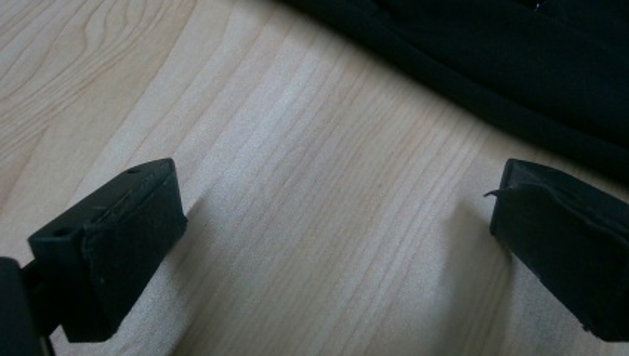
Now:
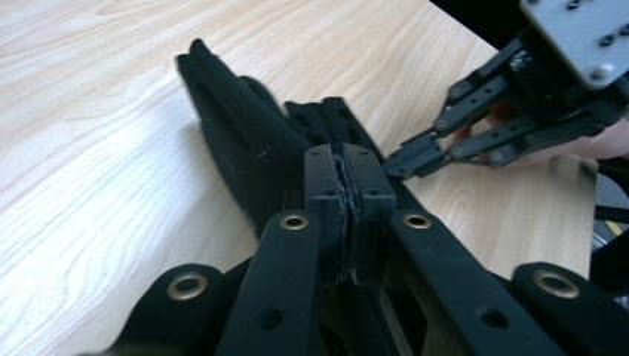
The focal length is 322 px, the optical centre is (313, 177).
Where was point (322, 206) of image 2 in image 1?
moved
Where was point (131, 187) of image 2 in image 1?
out of view
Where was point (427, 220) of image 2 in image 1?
on the gripper
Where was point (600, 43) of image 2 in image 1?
out of view
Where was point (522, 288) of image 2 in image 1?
on the gripper
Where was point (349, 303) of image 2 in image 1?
out of view
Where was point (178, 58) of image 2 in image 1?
out of view
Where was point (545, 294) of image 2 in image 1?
on the gripper
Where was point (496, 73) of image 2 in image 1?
moved
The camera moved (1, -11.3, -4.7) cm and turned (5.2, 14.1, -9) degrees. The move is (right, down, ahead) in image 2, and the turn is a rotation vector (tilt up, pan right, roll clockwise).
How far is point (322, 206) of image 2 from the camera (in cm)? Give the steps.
Match in image 1: it moved, so can't triangulate
Depth by eye ≈ 8.4 cm
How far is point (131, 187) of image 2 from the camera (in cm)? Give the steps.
Match in image 1: out of view, so can't triangulate
Depth by eye ≈ 18.2 cm
